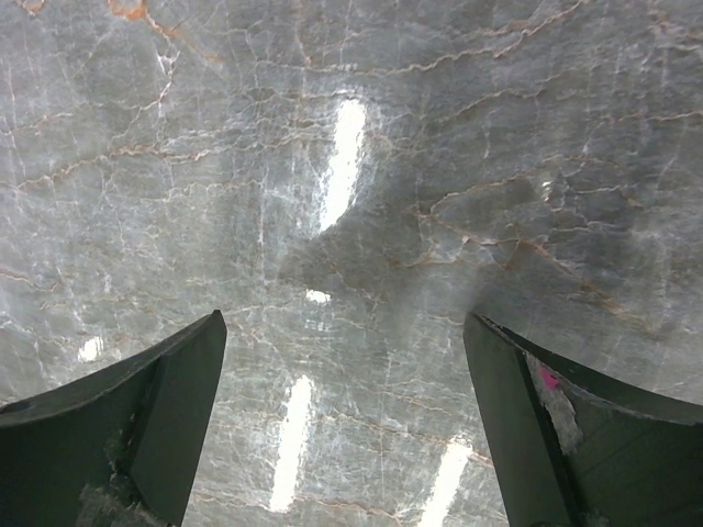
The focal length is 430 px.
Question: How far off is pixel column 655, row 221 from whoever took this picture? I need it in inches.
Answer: Roughly 4.9 in from the viewpoint.

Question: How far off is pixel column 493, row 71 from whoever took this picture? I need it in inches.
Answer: Roughly 5.0 in from the viewpoint.

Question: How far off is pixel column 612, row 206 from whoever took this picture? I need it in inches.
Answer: Roughly 5.0 in from the viewpoint.

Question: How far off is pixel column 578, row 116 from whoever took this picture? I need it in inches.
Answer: Roughly 4.8 in from the viewpoint.

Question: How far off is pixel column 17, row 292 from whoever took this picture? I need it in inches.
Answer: Roughly 9.0 in from the viewpoint.

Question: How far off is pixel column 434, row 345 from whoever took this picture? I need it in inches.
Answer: Roughly 6.3 in from the viewpoint.

